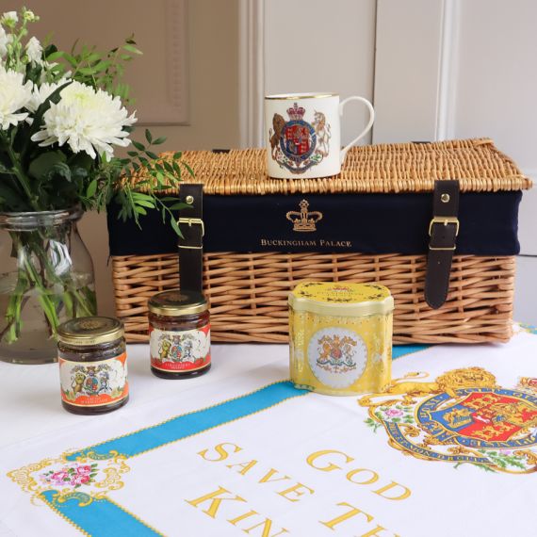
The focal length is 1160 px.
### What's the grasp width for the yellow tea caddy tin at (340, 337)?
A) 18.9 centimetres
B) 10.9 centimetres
B)

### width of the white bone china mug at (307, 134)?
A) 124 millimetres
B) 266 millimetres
A)

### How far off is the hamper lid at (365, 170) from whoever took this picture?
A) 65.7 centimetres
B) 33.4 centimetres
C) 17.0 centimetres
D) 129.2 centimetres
D)

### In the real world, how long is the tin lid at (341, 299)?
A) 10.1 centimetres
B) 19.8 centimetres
A)

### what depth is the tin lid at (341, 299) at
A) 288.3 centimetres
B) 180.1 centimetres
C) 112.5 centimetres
C)

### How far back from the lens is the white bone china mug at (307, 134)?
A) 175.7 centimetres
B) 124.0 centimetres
B)

